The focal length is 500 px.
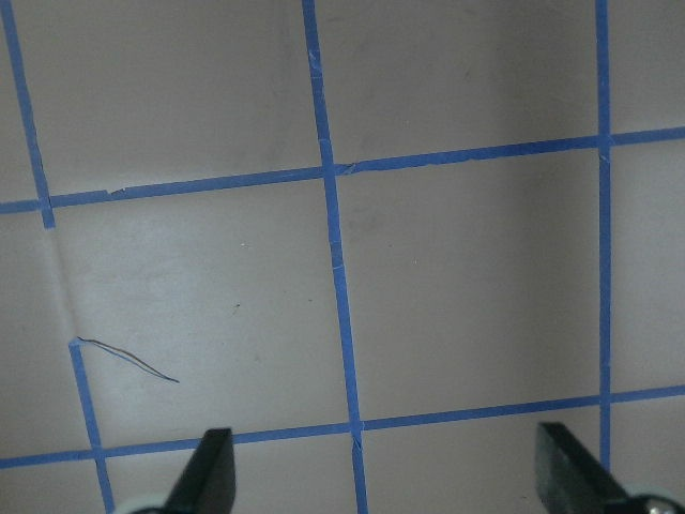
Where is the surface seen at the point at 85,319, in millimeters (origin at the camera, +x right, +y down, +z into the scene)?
(-233, 56, 447)

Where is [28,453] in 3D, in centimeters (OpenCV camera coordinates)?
(-30.1, 18.7, 47.1)

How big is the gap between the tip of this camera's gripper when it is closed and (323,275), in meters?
0.29

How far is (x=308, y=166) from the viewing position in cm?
42.6

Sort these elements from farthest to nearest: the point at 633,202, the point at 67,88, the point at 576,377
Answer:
1. the point at 576,377
2. the point at 633,202
3. the point at 67,88

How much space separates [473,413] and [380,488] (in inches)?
4.62

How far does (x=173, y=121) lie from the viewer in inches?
16.39

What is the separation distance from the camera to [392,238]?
0.44 m

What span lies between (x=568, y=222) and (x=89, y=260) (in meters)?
0.42

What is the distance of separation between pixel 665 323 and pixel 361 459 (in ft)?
1.02

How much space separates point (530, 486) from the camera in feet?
1.60

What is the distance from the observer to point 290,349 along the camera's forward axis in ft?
1.50

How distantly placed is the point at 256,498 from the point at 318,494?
0.06 m

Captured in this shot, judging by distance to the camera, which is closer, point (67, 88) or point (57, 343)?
point (67, 88)

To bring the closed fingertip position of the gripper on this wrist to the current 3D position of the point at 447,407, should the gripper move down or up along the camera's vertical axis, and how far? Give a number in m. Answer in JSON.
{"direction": "down", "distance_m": 0.084}

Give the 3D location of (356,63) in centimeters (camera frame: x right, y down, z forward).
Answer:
(1.0, -15.9, 41.1)

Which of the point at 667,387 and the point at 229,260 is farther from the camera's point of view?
the point at 667,387

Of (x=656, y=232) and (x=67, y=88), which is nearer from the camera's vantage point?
(x=67, y=88)

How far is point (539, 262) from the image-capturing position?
0.45m

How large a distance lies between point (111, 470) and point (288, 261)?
0.27 meters

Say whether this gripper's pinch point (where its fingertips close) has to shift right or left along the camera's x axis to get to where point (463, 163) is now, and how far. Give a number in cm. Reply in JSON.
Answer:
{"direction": "right", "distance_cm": 9.1}

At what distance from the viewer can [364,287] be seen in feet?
1.47

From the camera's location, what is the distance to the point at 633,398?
1.551 ft

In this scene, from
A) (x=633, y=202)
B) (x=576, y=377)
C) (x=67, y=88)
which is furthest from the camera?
(x=576, y=377)

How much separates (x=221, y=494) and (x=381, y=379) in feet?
1.13

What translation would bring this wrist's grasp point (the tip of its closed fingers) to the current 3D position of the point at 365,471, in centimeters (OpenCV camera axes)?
(0.8, 15.0, 32.1)

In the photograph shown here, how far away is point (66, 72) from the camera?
1.336 ft
